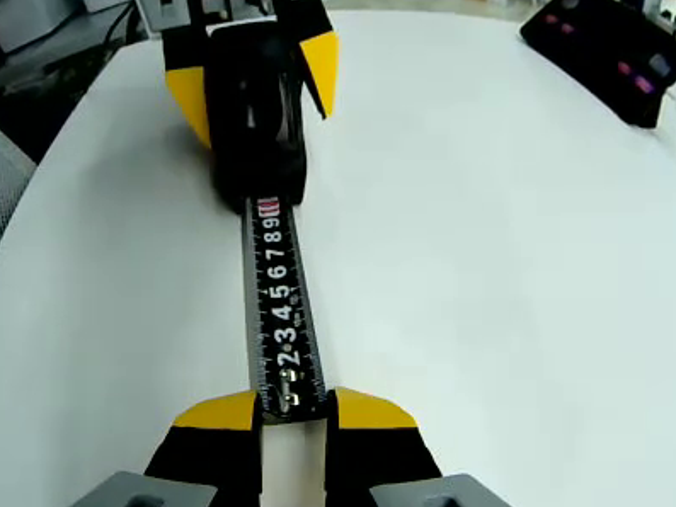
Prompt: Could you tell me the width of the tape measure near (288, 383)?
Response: 1.0 inches

